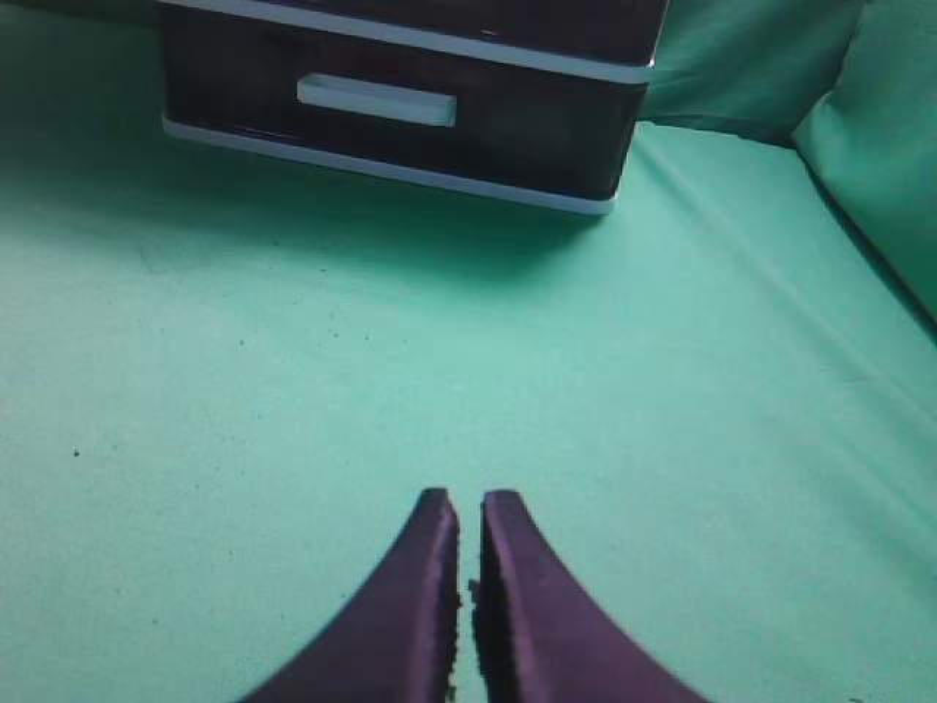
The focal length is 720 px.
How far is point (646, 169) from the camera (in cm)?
56.3
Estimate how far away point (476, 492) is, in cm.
29.1
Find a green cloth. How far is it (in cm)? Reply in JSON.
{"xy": [867, 139], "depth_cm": 54.3}
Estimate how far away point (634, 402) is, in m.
0.347
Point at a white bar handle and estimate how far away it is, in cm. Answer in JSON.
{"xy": [324, 91], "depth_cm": 44.8}
